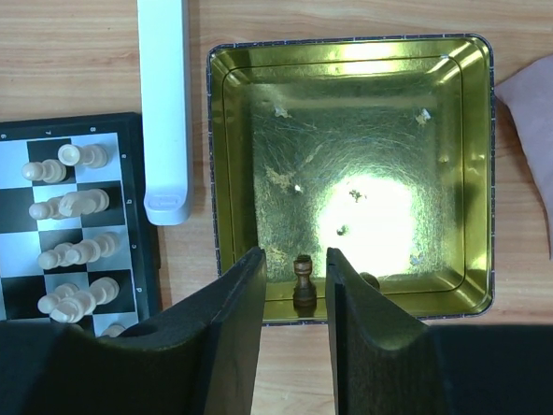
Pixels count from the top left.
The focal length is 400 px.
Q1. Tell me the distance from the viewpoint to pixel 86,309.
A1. 258 mm

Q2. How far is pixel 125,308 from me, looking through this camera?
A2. 296 mm

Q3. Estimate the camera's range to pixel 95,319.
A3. 299 mm

